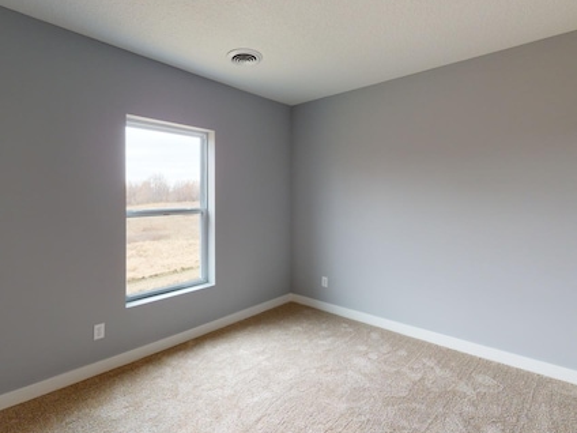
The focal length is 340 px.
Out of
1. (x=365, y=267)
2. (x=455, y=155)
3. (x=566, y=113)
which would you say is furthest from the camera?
(x=365, y=267)

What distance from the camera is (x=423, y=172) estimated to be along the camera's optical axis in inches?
130

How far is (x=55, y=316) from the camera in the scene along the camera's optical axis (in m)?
2.22

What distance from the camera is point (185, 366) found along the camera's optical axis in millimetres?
2585

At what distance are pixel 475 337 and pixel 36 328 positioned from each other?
11.2ft

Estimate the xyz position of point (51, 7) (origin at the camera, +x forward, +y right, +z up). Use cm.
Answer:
(203, -149, 130)

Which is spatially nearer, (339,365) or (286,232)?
(339,365)

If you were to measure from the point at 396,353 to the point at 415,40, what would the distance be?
2507 millimetres

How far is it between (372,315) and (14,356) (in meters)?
3.11

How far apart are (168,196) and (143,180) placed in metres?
0.29

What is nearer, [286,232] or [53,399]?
[53,399]

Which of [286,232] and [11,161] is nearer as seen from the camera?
[11,161]

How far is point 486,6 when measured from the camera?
2241 millimetres

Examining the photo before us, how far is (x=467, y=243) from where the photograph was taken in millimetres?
3076

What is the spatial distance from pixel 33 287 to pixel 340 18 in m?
2.71

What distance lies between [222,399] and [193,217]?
1.74 m

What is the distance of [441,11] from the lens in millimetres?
2268

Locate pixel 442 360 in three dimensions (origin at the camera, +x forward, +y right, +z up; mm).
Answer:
(2875, 1259, -1194)

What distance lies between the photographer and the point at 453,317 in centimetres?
313

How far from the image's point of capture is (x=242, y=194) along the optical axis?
3679 mm

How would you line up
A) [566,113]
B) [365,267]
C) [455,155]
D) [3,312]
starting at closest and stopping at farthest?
[3,312]
[566,113]
[455,155]
[365,267]

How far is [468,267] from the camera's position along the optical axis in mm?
3068

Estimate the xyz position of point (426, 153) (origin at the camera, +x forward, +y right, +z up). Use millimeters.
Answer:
(3293, 1264, 581)
